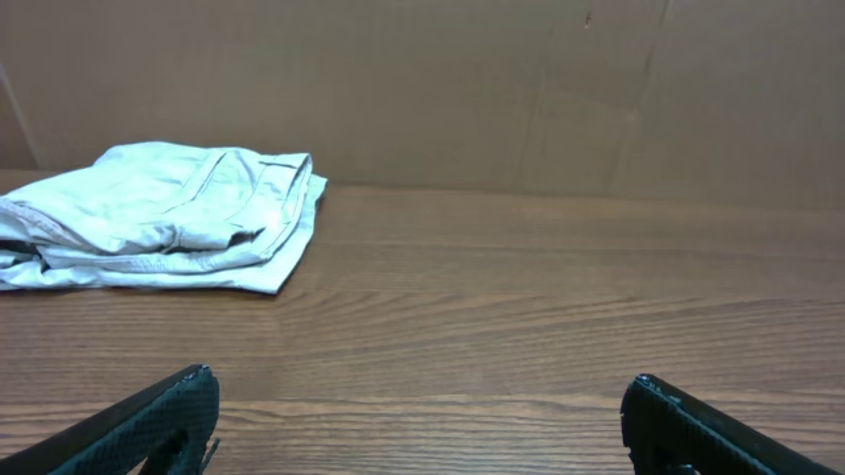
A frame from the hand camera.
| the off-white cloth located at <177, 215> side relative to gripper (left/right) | Left |
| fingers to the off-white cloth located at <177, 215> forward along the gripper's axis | 31.3 centimetres |
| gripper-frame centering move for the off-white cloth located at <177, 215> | Left by 24.1 centimetres, then down by 9.1 centimetres |
